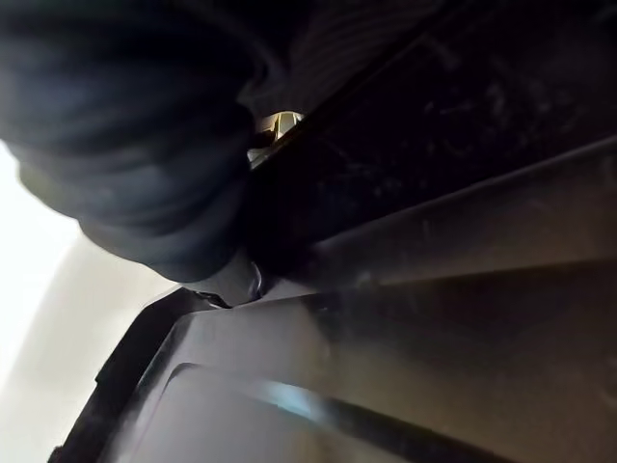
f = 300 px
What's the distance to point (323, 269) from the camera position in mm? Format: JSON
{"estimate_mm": 103}
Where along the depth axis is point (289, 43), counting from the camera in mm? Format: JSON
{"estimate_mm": 66}
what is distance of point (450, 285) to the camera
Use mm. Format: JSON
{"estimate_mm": 69}
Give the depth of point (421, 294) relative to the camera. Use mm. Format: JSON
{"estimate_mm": 74}
